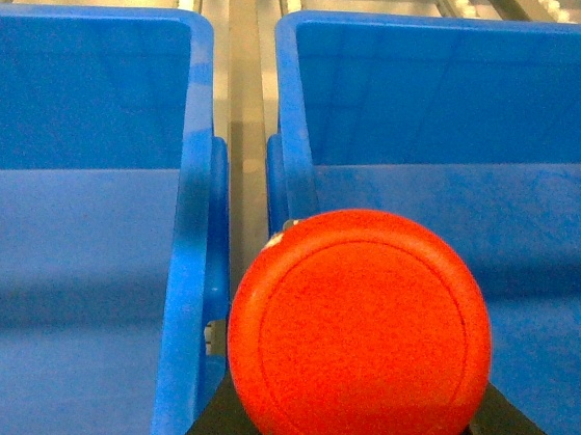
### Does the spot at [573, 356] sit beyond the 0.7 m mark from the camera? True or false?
false

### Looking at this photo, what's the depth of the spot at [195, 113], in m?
about 0.240 m

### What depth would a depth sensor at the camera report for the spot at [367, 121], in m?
about 0.378 m

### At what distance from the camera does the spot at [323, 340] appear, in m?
about 0.063 m

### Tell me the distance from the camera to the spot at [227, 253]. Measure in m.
about 0.219 m

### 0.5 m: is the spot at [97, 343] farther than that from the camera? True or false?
false

